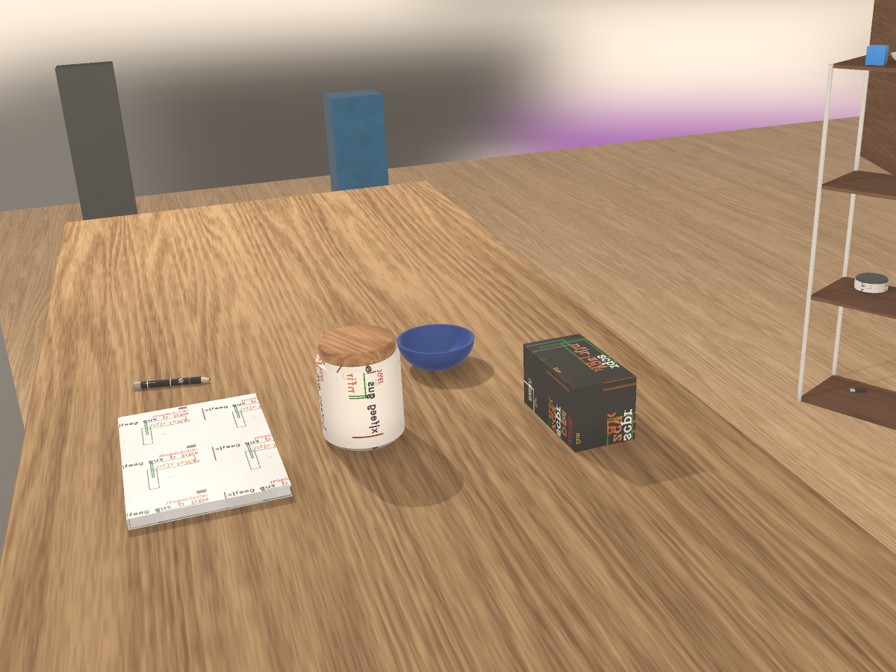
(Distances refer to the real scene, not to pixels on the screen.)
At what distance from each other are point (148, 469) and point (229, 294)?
1.823ft

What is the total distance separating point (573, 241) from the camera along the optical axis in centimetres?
433.8

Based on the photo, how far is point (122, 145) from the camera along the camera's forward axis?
11.697 ft

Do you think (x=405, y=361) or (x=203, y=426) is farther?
(x=405, y=361)

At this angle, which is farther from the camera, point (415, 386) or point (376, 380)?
point (415, 386)

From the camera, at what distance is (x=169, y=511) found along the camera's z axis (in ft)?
3.113

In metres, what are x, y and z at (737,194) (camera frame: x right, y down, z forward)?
(1.410, -0.689, 4.929)

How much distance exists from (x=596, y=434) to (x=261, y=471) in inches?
13.47

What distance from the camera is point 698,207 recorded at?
4739mm

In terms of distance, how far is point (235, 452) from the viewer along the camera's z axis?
1.049 metres

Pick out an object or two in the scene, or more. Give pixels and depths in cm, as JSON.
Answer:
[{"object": "box", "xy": [579, 392], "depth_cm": 101.6}, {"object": "bowl", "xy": [435, 343], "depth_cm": 129.3}]

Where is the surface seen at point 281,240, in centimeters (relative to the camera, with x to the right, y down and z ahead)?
(-29.5, -16.9, 179.5)

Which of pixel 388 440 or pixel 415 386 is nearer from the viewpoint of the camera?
pixel 388 440

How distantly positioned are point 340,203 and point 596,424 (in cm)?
110.7

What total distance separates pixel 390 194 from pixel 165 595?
1327 mm

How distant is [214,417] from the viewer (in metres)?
1.125

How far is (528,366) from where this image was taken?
3.680 ft

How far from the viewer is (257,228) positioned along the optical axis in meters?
1.874
